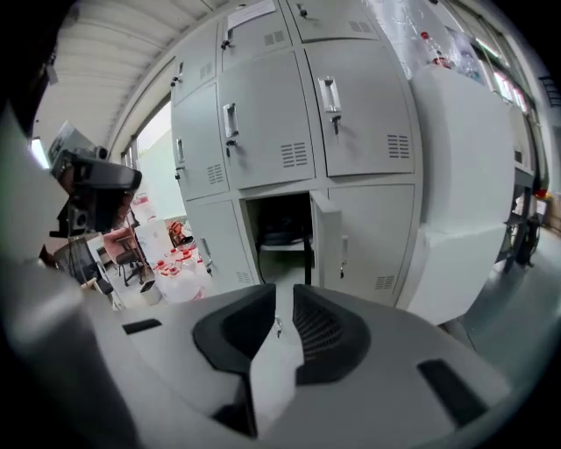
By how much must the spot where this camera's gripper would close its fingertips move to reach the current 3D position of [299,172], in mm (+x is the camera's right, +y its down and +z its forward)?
(53, -190, 255)

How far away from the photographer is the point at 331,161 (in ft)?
1.07

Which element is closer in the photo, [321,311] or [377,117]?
[321,311]

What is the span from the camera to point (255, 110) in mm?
323

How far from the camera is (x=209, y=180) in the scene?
1.482 feet

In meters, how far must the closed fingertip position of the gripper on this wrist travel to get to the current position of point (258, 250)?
0.44

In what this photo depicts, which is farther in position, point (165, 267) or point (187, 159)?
point (165, 267)

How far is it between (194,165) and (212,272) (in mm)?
518

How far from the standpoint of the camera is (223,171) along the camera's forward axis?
1.398ft

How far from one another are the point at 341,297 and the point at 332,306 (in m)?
0.01

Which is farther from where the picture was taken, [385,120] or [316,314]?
[385,120]

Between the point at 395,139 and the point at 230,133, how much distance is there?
0.48 m

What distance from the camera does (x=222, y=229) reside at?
19.96 inches

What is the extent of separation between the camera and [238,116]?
335 millimetres

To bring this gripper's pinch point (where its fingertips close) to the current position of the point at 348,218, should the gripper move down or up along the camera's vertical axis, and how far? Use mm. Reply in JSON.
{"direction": "up", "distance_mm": 58}

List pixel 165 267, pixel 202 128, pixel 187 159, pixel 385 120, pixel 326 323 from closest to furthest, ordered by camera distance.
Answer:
pixel 326 323 → pixel 385 120 → pixel 202 128 → pixel 187 159 → pixel 165 267

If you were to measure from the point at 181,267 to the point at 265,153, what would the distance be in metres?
1.12

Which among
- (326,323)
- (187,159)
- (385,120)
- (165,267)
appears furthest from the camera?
(165,267)

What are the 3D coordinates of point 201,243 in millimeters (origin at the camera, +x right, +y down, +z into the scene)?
(-392, 109, 570)

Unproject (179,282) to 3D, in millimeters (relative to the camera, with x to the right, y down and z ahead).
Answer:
(-785, 471, 795)

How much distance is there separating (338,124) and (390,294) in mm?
625

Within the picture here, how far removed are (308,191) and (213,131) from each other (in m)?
0.40

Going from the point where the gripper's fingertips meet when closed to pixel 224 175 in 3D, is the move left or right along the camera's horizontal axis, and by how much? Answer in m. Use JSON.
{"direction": "left", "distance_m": 0.198}

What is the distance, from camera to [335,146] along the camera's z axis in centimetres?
31.1

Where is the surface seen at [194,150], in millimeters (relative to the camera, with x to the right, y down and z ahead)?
(-352, -278, 431)

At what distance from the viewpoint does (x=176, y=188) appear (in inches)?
65.87

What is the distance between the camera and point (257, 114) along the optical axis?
0.33m
